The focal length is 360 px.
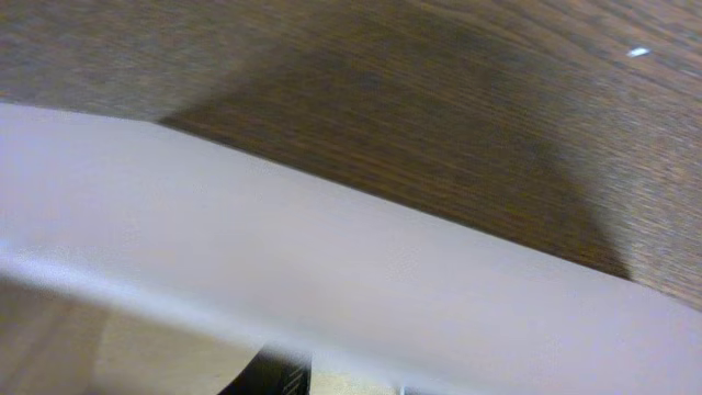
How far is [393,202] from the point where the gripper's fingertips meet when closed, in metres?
0.050

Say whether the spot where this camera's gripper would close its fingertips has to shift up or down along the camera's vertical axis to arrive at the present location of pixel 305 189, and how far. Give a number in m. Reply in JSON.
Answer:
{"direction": "up", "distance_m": 0.037}

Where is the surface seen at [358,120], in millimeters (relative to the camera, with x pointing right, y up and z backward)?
(4, 26, -124)

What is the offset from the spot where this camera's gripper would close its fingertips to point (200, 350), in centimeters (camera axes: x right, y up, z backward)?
(-5.7, -2.5, -4.2)

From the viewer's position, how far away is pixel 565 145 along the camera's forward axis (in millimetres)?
125

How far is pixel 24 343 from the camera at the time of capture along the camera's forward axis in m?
0.133

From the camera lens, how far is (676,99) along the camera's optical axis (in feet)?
0.405

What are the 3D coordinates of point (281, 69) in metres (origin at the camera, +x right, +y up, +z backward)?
(-0.023, 0.043, -0.121)

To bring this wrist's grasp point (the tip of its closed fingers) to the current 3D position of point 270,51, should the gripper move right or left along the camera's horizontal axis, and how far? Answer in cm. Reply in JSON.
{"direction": "left", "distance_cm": 2.6}

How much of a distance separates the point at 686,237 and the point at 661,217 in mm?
12

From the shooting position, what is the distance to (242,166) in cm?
12.1

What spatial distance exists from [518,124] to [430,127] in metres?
0.031

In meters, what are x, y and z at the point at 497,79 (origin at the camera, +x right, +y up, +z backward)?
(0.052, 0.040, -0.122)

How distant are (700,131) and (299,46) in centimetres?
14.4

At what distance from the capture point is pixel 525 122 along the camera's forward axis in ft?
0.408

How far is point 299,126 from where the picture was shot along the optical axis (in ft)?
0.406

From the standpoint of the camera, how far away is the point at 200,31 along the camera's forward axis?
11.9 centimetres

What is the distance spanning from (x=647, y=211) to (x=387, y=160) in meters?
0.097

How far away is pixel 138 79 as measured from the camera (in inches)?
4.76

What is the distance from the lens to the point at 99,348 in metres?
0.132

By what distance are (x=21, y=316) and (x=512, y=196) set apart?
0.608 ft
